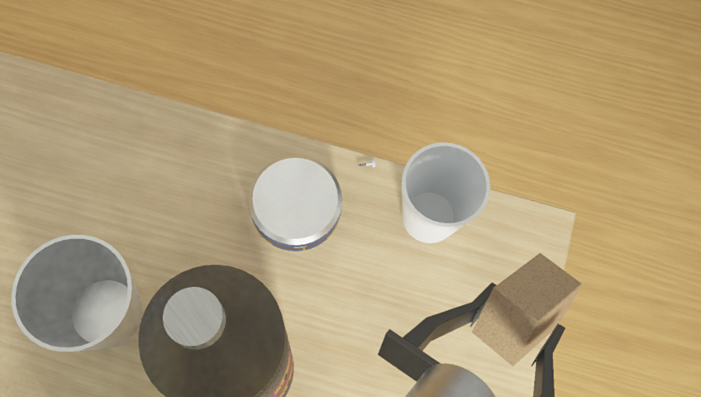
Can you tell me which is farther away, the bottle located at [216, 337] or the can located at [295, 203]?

The can.

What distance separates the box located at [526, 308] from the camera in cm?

Around 55.8 cm.

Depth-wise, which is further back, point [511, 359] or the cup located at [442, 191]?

The cup located at [442, 191].

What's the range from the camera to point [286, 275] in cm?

Around 72.1 cm.

